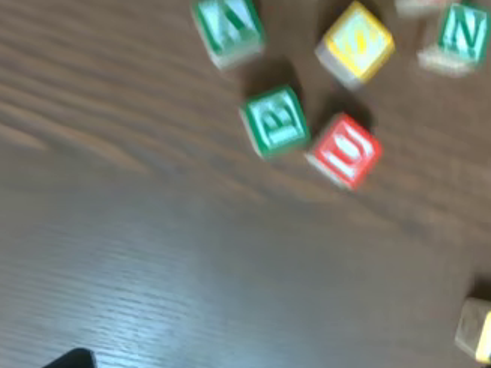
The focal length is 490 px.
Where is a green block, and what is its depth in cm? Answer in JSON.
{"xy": [274, 116], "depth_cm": 27.3}
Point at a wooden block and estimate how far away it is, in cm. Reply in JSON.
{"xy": [224, 11], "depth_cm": 26.4}
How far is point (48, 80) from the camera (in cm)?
28.5
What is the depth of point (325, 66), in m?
0.304
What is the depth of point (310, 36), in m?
0.301
